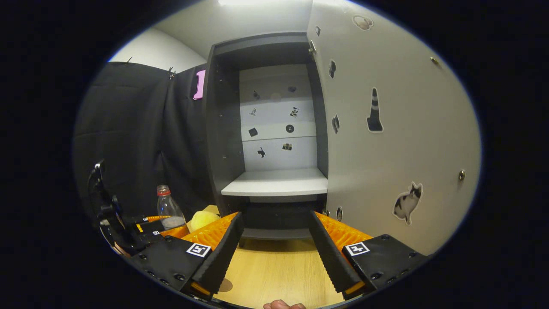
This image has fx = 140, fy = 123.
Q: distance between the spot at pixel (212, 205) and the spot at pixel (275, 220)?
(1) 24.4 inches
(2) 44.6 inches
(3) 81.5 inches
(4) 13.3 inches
1
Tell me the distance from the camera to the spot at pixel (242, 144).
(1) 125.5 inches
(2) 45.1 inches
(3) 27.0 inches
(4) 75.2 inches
3
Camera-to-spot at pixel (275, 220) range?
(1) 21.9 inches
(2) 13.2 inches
1
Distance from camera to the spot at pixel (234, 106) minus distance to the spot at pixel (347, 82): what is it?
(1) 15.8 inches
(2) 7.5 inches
1
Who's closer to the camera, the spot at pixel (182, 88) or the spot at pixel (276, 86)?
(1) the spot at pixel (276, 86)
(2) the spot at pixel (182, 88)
1
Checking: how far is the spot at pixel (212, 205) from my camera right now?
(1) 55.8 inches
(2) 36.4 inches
2
